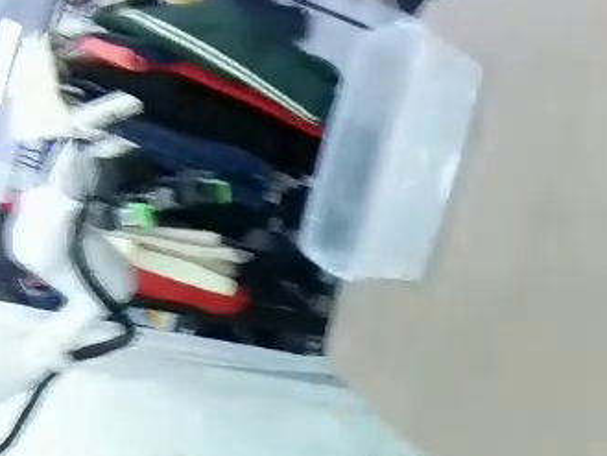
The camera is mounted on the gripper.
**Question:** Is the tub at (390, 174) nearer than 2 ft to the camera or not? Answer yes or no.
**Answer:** No.

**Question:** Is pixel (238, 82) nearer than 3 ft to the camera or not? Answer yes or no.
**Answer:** No.

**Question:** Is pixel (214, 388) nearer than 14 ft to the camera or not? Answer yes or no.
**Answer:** Yes.

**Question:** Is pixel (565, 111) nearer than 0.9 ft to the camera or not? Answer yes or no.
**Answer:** No.

